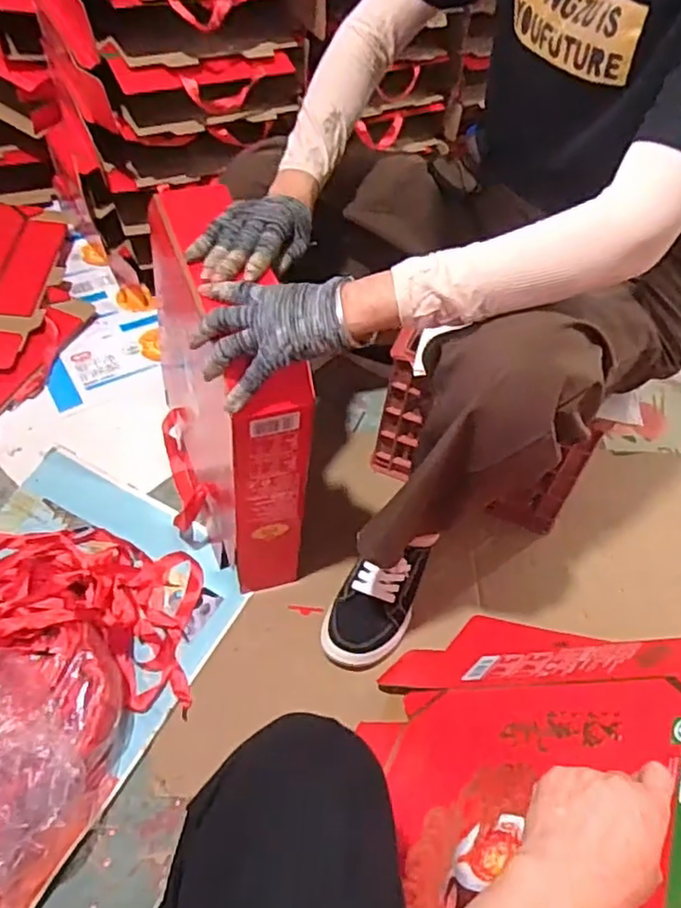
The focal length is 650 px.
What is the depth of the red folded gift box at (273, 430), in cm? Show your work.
Endpoints: (222, 184), (253, 591)
Physical size ≈ 52.5 cm
Size in the image = √((253 − 222)² + (591 − 184)²) = 408 px
Depth = focal length × physical size ÷ size in the image = 650 × 52.5 ÷ 408 = 83.6 cm
